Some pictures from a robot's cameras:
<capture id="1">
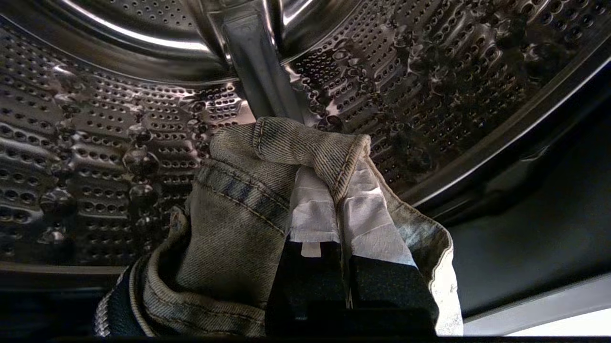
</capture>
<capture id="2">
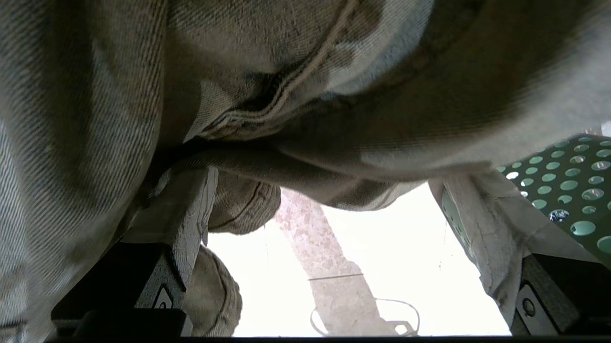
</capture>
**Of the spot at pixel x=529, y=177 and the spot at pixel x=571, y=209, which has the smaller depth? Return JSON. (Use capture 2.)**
{"result": "spot at pixel x=571, y=209"}

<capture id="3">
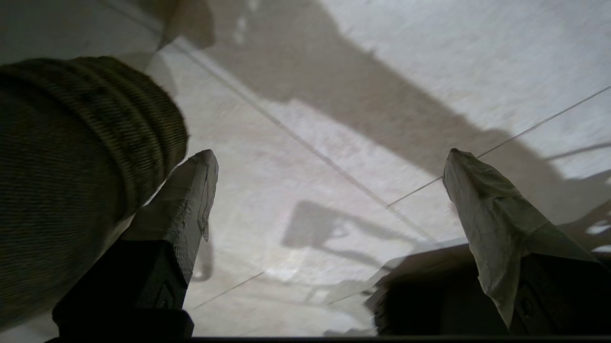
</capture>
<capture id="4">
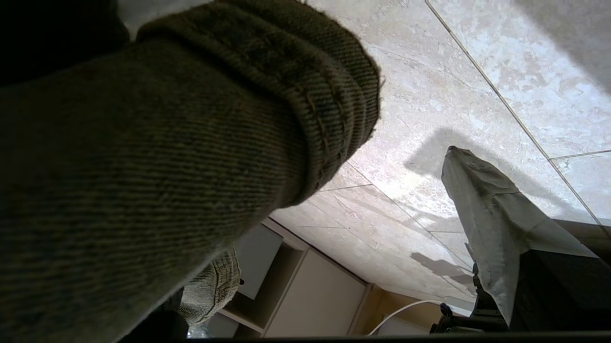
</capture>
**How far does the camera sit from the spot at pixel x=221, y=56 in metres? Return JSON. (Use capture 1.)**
{"result_m": 0.621}

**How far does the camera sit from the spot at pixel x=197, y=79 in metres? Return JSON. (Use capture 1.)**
{"result_m": 0.580}

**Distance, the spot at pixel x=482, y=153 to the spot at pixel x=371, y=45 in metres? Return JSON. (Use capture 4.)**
{"result_m": 0.207}

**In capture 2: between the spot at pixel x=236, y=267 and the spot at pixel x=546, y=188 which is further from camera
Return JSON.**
{"result": "spot at pixel x=236, y=267"}

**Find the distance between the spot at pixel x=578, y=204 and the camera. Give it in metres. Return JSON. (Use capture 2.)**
{"result_m": 0.324}

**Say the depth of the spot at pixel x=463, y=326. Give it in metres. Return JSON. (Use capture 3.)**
{"result_m": 0.533}

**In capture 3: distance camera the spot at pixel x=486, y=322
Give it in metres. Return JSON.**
{"result_m": 0.511}

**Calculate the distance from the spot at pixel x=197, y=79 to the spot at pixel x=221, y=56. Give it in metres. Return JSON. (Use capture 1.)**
{"result_m": 0.079}

